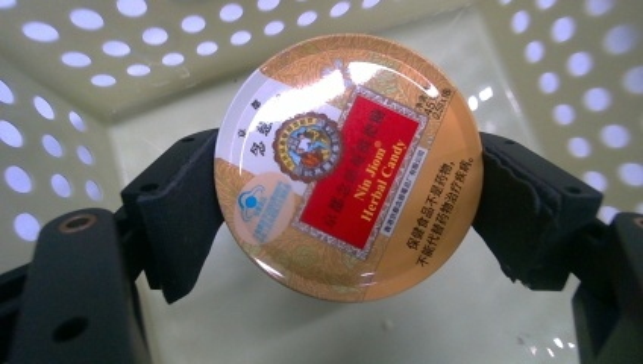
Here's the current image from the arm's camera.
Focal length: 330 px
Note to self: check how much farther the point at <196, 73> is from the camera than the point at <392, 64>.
Estimated 7.1 centimeters.
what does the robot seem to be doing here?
it seems to be picking a round container out of a basket or placing it in.
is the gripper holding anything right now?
yes, it's holding a round tin of nin jiom herbal candy between its fingers.
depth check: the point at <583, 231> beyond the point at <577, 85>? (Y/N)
N
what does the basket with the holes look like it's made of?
it looks like it's made of pale plastic.
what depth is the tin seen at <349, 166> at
7.7 centimeters or so.
